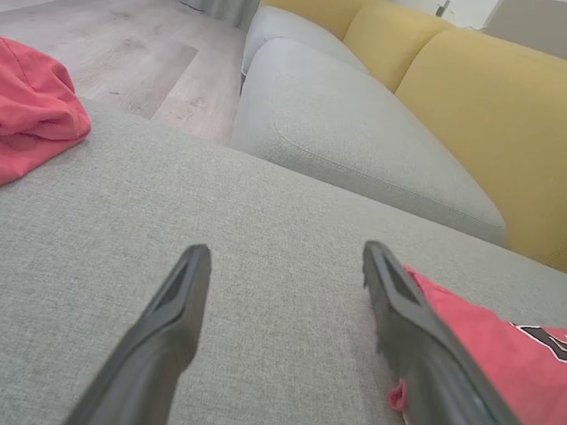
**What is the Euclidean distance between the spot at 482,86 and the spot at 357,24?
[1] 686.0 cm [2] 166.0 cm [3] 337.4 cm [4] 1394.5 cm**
[2] 166.0 cm

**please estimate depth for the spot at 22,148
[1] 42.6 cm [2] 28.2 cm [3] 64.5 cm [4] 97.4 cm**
[2] 28.2 cm

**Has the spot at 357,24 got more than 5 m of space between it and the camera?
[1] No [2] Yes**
[1] No

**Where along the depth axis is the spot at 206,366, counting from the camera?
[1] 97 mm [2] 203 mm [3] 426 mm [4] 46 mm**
[2] 203 mm

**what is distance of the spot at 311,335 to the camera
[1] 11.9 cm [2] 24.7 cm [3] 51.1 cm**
[2] 24.7 cm

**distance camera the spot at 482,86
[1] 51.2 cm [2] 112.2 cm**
[2] 112.2 cm

